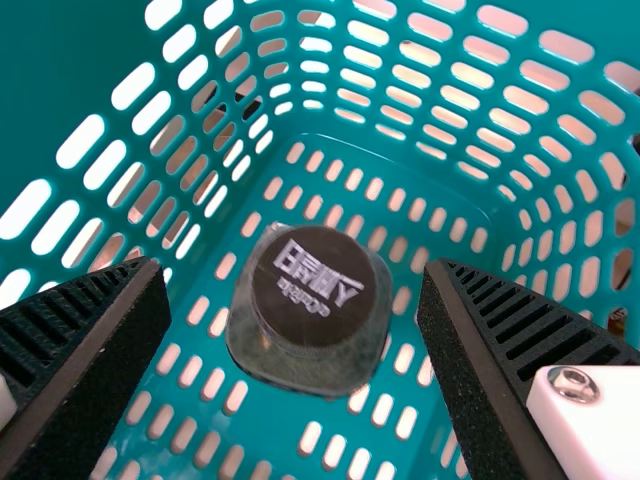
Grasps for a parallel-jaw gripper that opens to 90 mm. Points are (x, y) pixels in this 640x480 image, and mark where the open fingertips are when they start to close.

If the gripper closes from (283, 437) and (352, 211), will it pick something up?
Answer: Yes

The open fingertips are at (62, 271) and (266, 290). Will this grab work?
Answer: No

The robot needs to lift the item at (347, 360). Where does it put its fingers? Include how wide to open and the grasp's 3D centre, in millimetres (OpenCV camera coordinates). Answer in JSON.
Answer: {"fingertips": [[204, 294], [393, 337]], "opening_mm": 72, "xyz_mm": [-8, 30, 144]}

